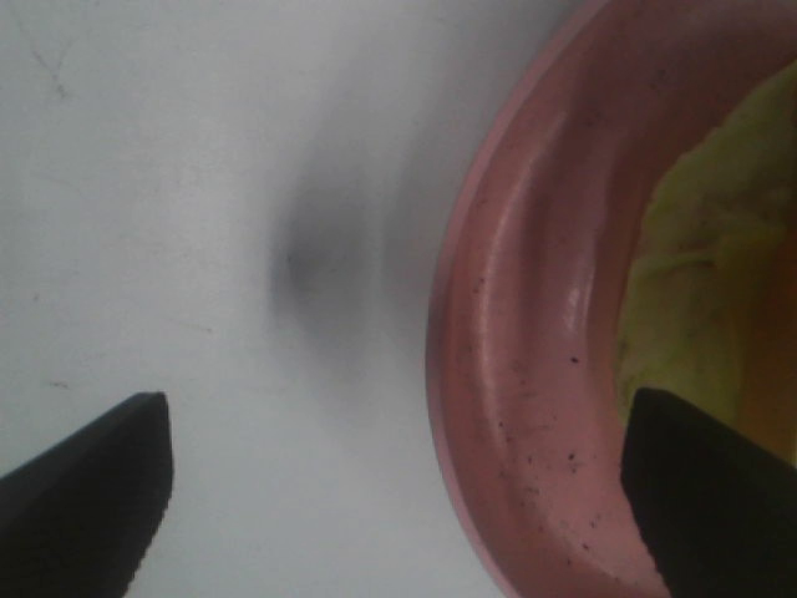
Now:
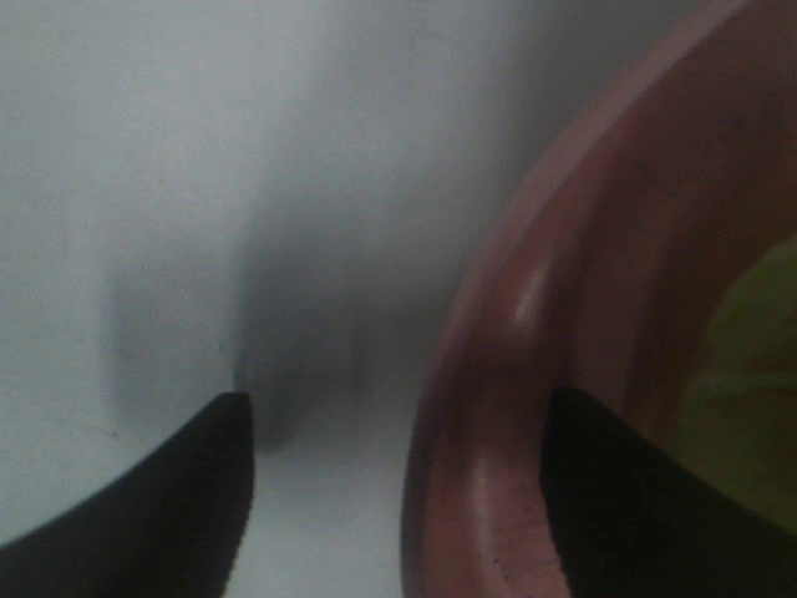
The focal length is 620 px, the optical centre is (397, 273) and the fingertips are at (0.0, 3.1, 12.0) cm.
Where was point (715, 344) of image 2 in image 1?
[648, 232]
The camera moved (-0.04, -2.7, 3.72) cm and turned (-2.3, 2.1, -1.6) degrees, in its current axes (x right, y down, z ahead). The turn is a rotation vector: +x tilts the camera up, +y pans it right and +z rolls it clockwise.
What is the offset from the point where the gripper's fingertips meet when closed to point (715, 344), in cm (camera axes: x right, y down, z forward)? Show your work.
In image 1: (648, 232)
Lens distortion: small
With the camera's turn undone = (648, 232) rotated by (2.3, -2.1, 1.6) degrees = (624, 214)
Disparity in y = 214 - 344 = -130 px
Pixels from centre = 214 - 273 = -59 px
Depth = (focal length * move down - pixels from centre * move ahead) / disparity = (620 * (-2.7) - (-59) * 3.72) / (-130) = (-1674 - (-219.48)) / (-130) = -1454.52 / (-130) = 11.2 cm
Right of the camera = (x - centre x) * depth / focal length = (715 - 397) * 11.2 / 620 = 5.7 cm
Down from the camera = (y - centre y) * depth / focal length = (344 - 273) * 11.2 / 620 = 1.3 cm
Offset = (right, down, depth) - fingertips = (5.7, 1.3, 11.2) - (0.0, 3.1, 12.0) = (5.7, -1.8, -0.8) cm
Would the fingertips close on that exact spot? no
